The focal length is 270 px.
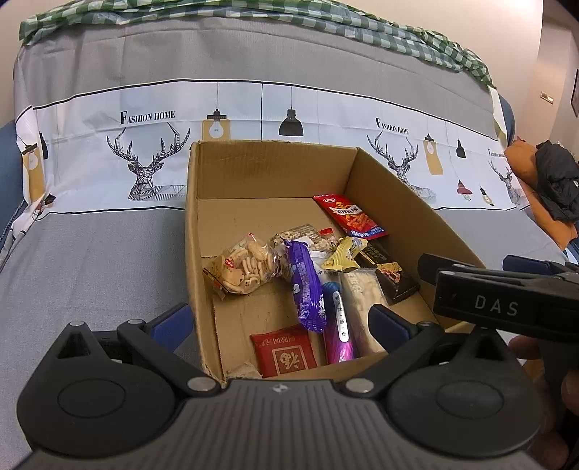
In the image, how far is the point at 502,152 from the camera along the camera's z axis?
85.0 centimetres

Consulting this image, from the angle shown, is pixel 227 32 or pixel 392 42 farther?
pixel 392 42

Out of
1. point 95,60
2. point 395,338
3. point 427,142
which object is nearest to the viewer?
point 395,338

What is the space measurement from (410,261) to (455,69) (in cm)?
87.8

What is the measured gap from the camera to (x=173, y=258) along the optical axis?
0.363m

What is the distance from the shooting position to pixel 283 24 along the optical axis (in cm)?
48.3

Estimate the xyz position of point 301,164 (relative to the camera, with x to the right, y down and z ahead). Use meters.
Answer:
(0.032, -0.128, 0.434)

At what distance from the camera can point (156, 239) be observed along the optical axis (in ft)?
1.252

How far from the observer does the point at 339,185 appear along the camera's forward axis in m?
0.484

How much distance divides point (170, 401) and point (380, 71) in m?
0.814

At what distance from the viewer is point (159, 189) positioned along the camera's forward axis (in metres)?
0.485

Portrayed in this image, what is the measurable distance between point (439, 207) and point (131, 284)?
0.707 meters

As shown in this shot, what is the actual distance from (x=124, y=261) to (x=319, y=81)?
57.2cm

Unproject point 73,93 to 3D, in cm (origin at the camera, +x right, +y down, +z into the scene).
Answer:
(-45.6, -32.4, 38.5)

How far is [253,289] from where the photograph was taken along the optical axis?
276 millimetres

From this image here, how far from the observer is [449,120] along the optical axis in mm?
728

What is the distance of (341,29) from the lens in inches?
20.66

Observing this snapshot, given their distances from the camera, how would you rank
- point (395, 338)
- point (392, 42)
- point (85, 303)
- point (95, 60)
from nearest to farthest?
point (395, 338)
point (85, 303)
point (95, 60)
point (392, 42)

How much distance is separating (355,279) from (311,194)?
0.729 feet

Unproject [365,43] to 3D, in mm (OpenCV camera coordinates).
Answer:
(230, -546, 564)

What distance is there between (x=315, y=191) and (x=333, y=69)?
1.177 feet

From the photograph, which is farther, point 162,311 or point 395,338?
point 162,311
